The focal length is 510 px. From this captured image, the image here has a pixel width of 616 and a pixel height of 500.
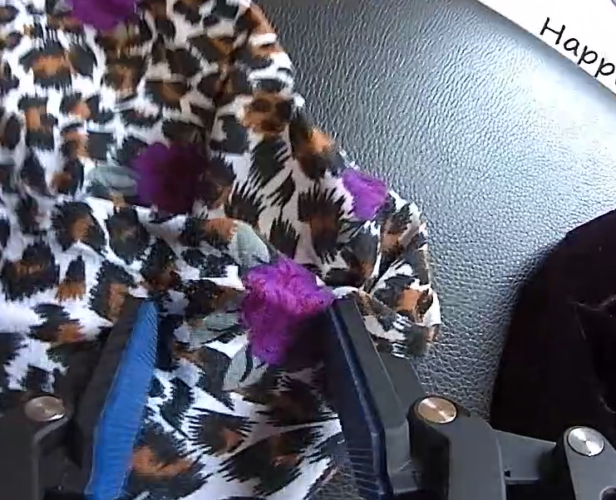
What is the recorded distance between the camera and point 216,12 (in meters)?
0.153

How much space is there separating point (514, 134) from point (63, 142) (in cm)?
17.2

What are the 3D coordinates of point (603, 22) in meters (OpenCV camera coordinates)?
(0.299, -0.204, 0.403)

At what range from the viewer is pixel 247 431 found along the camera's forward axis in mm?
119

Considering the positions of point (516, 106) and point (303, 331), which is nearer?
point (303, 331)

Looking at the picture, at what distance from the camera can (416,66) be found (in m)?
0.198

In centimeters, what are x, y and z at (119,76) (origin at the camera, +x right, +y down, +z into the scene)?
(-6.2, -5.7, 15.4)

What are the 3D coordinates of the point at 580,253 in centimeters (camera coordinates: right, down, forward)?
(9.9, 0.5, 16.7)

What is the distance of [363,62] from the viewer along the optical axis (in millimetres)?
192

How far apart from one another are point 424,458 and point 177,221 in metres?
0.090

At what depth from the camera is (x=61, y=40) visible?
0.152 m

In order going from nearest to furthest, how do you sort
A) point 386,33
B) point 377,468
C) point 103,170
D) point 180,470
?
point 377,468 < point 180,470 < point 103,170 < point 386,33

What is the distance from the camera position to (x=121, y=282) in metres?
0.128

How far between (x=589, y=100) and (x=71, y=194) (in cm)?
23.7

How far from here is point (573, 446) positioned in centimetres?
7.5

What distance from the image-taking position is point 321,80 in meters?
0.182

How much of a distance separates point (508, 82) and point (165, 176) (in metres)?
0.157

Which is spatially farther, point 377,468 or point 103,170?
point 103,170

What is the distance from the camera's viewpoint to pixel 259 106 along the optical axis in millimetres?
143

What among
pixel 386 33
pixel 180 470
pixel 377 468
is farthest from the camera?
pixel 386 33

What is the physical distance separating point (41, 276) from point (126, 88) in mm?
69

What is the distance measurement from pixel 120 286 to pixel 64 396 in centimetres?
5.1

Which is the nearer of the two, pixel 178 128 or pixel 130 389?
pixel 130 389
